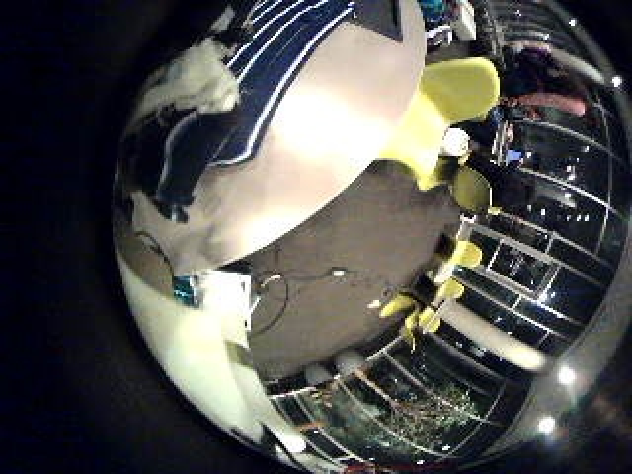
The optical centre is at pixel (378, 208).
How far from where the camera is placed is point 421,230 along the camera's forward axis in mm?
2030

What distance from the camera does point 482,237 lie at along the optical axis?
397.6 centimetres

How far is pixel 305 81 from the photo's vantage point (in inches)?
5.66

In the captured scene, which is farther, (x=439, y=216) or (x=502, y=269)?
(x=502, y=269)

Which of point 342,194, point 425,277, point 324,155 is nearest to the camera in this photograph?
point 324,155

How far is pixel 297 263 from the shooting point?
3.305ft

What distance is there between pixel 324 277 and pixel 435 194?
1.69m

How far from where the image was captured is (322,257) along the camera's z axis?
114.3 cm

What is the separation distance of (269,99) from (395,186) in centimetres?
135.3

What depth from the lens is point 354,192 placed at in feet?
3.77

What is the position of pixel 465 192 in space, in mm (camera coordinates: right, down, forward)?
(735, -139, 1157)

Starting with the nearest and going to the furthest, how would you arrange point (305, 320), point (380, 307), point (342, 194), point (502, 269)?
point (342, 194) → point (305, 320) → point (380, 307) → point (502, 269)

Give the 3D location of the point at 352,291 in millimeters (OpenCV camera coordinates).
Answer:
(-297, 921, 1512)

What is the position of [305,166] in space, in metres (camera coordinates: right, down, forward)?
(-0.102, -0.058, 0.187)

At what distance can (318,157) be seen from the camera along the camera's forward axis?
7.69 inches

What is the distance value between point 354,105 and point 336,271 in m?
1.31

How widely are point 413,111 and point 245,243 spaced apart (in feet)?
2.70

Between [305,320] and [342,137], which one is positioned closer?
[342,137]

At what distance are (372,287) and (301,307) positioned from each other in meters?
0.88

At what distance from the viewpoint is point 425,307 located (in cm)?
256.3

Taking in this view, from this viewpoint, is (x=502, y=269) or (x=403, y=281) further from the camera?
(x=502, y=269)

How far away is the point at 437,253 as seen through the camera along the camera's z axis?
259.5 cm

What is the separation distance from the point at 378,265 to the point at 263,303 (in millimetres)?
1219
